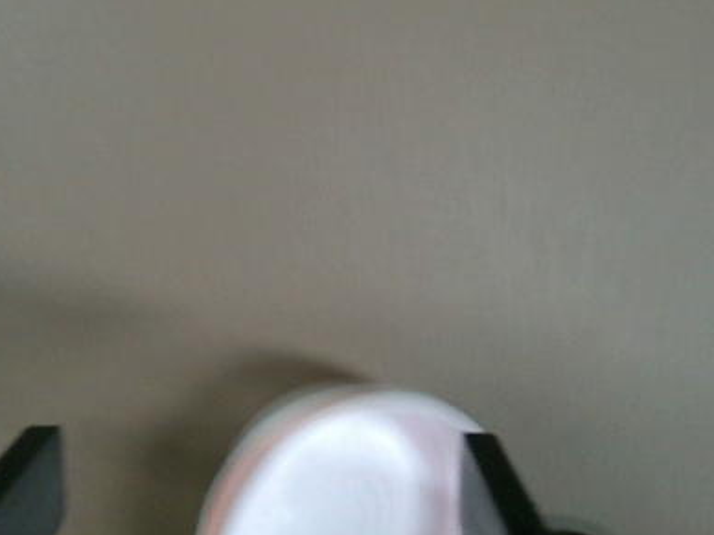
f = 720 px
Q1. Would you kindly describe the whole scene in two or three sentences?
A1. Most of the view is a plain greyish-beige surface with a soft dark shadow toward the lower left. At the bottom, a rounded white object with a pinkish rim is partly cut off by the edge of the photo. Dark gripper fingers show on either side of it, and the image is quite blurry.

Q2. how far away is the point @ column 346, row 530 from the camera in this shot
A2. about 10.7 inches

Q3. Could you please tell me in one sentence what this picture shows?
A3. A blurry close-up shows a rounded white and pinkish object at the bottom edge, between dark gripper fingers, against a plain greyish-beige surface.

